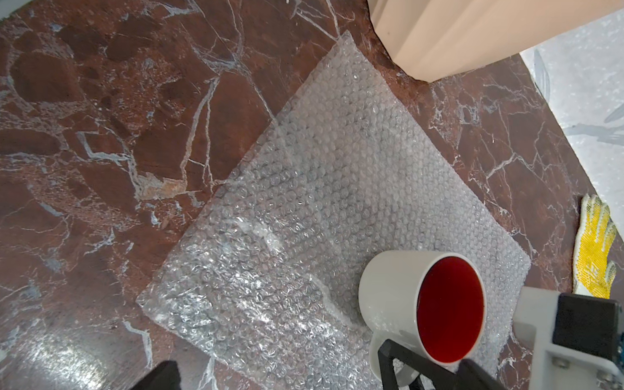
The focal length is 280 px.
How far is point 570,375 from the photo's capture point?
14.3 cm

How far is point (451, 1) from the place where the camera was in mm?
242

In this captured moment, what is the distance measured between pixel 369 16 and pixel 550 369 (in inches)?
13.23

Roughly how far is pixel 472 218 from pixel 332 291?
224 millimetres

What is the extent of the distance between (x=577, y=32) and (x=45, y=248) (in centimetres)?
67.7

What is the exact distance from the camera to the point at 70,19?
8.17 inches

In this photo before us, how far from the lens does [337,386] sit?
260 millimetres

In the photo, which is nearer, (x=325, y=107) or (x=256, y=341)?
(x=256, y=341)

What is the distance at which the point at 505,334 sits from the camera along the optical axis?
0.37 metres

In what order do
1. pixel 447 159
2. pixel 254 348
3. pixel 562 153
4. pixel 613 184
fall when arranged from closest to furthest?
pixel 254 348, pixel 447 159, pixel 562 153, pixel 613 184

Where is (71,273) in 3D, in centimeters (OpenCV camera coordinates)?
(-16.1, 5.0, 18.9)

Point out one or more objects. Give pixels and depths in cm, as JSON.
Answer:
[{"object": "bubble wrap", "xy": [329, 172], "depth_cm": 28.5}, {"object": "mug", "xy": [390, 294], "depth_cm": 23.5}]

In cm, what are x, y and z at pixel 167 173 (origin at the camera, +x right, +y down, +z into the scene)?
(-11.1, -1.5, 22.1)

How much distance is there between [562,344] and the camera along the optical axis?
0.15 meters

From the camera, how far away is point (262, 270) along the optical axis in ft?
0.80

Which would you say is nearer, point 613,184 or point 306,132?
point 306,132

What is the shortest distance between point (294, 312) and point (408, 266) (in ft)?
0.35

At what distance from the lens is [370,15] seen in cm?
32.1
